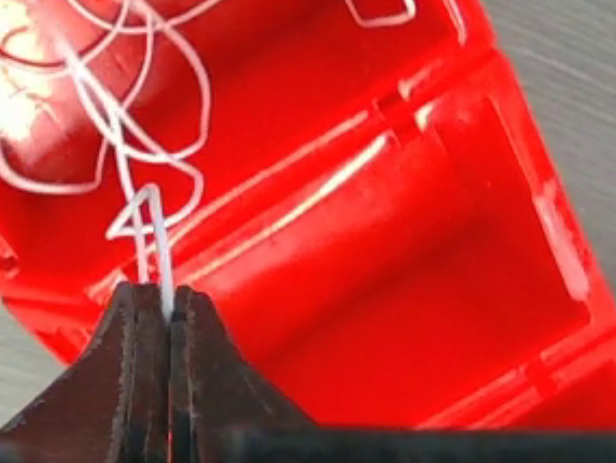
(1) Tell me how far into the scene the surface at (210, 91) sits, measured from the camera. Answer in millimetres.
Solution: The depth is 299 mm.
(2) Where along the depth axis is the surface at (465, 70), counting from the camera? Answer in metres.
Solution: It's about 0.248 m away.
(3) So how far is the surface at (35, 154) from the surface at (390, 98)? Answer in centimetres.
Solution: Roughly 13.2 cm in a straight line.
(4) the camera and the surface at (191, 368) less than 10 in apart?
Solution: Yes.
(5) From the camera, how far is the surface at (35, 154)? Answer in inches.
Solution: The camera is 11.7 in from the surface at (35, 154).
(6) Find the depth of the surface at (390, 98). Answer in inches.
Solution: That's 9.7 in.
